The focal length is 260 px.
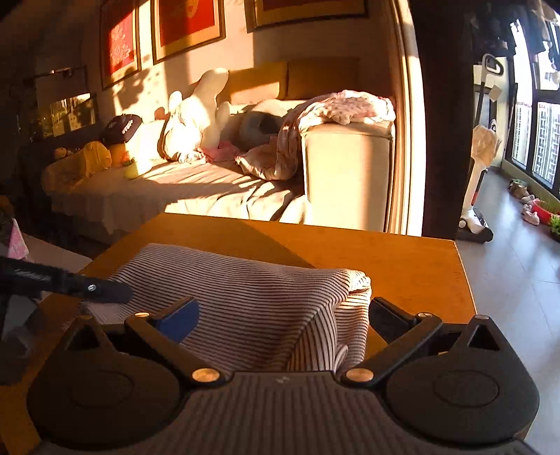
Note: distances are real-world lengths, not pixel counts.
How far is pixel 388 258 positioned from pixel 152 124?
6.305ft

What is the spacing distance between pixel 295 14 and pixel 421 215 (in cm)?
131.2

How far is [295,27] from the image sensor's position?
3.794ft

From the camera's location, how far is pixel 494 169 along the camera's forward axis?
2.625m

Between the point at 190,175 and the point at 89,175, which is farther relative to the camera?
the point at 89,175

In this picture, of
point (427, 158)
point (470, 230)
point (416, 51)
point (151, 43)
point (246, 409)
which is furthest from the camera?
point (151, 43)

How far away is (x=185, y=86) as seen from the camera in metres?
1.604

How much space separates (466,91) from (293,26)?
1.015 metres

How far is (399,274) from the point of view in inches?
12.14

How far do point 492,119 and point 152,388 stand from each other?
400.4cm

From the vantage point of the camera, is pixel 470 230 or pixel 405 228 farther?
pixel 470 230

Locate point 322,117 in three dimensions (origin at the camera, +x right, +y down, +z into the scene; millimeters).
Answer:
(112, -341, 676)

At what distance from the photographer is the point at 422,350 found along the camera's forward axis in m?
0.064

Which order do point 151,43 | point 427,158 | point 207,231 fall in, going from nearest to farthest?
point 207,231 → point 427,158 → point 151,43

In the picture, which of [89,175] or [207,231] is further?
[89,175]

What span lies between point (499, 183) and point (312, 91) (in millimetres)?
2548

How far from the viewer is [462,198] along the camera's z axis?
3.390ft

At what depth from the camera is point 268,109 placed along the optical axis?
1.178m

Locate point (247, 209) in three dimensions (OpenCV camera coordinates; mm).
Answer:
(-108, -92, 814)

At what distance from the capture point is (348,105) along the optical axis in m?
0.641

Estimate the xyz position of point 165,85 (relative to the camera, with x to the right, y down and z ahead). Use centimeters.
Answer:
(-92.2, -120.2, 165.6)

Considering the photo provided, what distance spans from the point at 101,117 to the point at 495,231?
367.3cm

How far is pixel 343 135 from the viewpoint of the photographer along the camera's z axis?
0.614 metres
